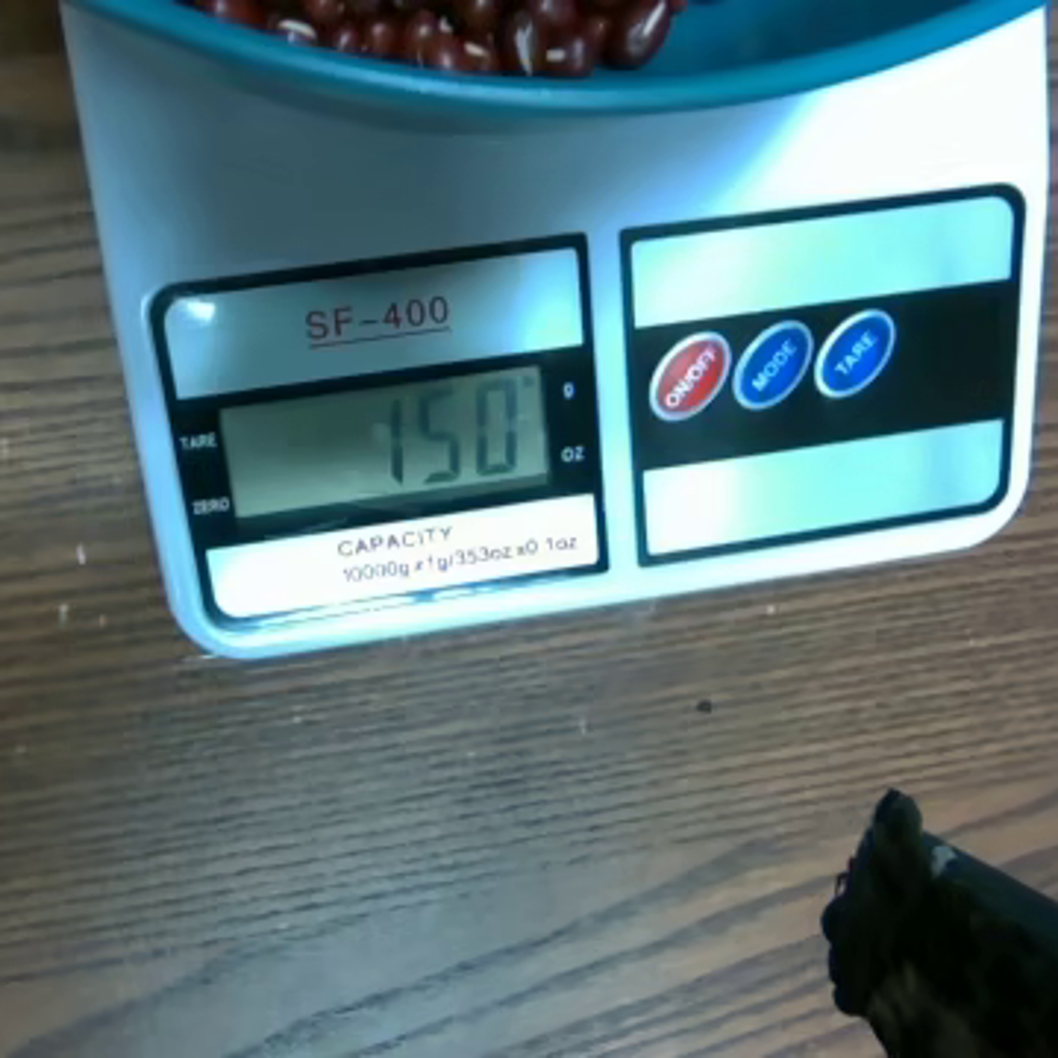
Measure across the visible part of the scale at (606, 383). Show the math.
Real span ≈ 15.2 cm
Edge pixels: (116, 329), (1038, 329)
Span in pixels = 1038 - 116 = 922 px
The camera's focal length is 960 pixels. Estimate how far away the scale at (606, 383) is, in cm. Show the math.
Depth = focal length · real span / span in pixels = 960 · 15.2 / 922 = 15.8 cm
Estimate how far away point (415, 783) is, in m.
0.181
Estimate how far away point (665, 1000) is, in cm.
19.3
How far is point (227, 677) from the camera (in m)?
0.174
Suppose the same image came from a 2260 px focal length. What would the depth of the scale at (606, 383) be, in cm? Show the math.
Depth = focal length · real span / span in pixels = 2260 · 15.2 / 922 = 37.3 cm
